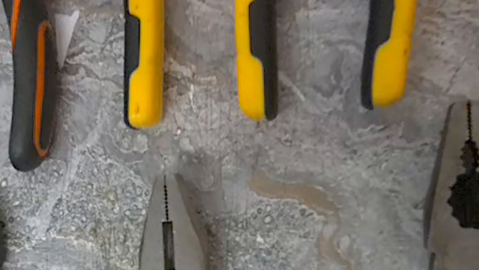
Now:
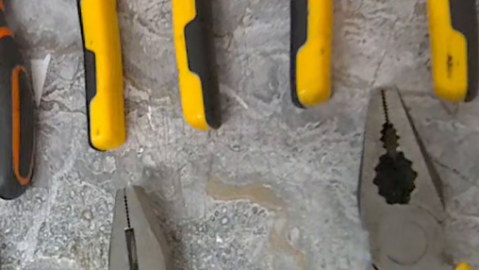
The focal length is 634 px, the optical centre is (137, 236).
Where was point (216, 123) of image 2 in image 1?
[272, 114]
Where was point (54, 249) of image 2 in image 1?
[70, 229]
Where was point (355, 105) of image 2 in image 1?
[425, 111]
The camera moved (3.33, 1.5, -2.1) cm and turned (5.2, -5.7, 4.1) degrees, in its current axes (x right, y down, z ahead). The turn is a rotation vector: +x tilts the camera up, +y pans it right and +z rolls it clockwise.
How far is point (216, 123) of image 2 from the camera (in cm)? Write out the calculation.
Same point in image 1: (272, 114)
Lens distortion: small, but non-square pixels can throw off triangulation
Depth by eye ≈ 22.0 cm
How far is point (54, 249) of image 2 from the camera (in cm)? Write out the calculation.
Same point in image 1: (70, 229)
Lens distortion: small
With the camera's turn undone = (70, 229) rotated by (-5.2, 5.7, -4.1) degrees = (135, 289)
Parallax in x = 135 − 54 = 81 px
Pixels from centre = 135 − 137 = -2 px
Depth = (focal length × move right − pixels from centre × move ahead) / parallax = (634 × 3.33 − (-2) × (-2.1)) / 81 = (2111.22 − 4.2) / 81 = 2107.02 / 81 = 26.0 cm
